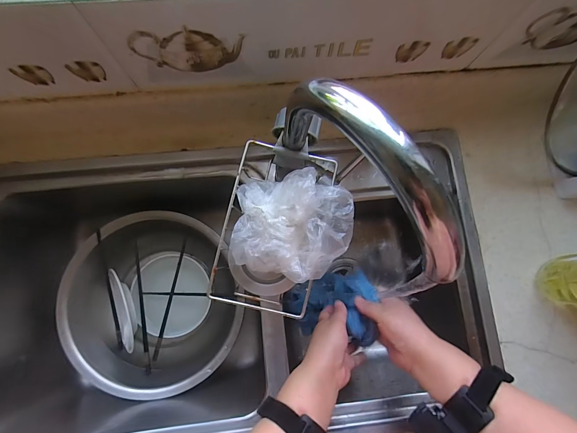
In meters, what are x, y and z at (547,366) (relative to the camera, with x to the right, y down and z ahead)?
(0.381, 0.220, 0.458)

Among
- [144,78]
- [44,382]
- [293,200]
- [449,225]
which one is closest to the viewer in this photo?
[449,225]

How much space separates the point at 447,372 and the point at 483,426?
5.3cm

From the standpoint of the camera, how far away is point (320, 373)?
34.8 cm

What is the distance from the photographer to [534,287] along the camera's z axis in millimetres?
472

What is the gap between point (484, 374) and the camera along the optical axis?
1.068 ft

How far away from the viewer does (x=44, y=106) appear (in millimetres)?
415

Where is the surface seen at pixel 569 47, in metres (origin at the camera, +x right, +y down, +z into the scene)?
(0.383, -0.229, 0.423)

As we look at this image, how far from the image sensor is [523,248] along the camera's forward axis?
481 millimetres

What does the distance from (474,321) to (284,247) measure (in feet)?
1.161

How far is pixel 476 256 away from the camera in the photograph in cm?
46.6

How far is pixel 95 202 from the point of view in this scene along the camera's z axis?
2.163ft

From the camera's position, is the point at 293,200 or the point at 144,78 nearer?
the point at 293,200

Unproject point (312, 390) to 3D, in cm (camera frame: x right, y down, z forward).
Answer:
(2.6, 18.8, 33.5)

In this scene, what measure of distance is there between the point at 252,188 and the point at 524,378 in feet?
1.563

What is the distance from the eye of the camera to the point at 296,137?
1.033 ft

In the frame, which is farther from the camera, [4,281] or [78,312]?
[78,312]

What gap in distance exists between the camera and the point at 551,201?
495mm

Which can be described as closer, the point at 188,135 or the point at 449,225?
the point at 449,225

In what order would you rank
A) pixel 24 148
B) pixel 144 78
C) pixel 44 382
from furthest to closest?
1. pixel 44 382
2. pixel 24 148
3. pixel 144 78

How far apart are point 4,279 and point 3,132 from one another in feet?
0.728

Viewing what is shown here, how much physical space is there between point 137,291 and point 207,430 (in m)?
0.263

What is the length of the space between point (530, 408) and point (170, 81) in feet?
1.714
